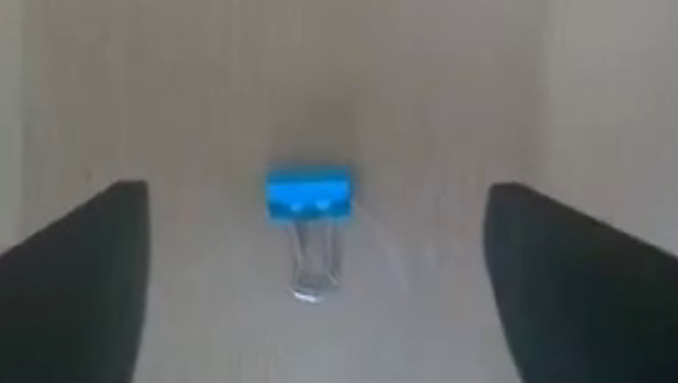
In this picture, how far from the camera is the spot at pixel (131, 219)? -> Approx. 9.0 cm
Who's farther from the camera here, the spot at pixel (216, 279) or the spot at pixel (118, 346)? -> The spot at pixel (216, 279)
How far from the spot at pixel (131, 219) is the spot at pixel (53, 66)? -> Approx. 5.7 cm
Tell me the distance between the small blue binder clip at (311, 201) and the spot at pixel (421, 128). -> Approx. 2.2 cm
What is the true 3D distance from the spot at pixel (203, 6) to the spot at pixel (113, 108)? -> Approx. 2.4 cm
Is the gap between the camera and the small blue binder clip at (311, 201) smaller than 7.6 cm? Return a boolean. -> False
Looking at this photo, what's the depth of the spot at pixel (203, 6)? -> Approx. 13.3 cm
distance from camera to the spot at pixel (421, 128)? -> Approx. 13.8 cm
